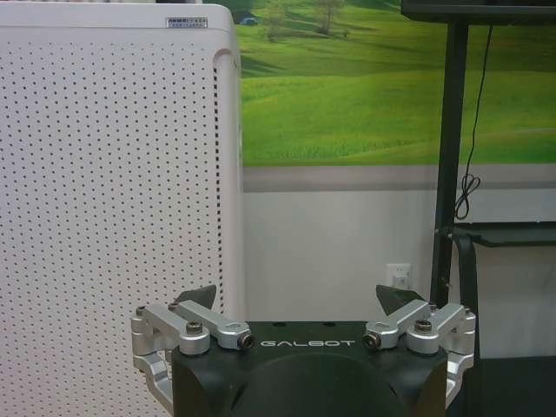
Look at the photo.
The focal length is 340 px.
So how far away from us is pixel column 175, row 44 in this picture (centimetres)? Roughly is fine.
57
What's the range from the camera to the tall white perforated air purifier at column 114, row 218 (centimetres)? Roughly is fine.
61
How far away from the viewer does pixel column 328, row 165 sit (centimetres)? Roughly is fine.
112
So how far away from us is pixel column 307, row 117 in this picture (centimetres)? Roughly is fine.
110
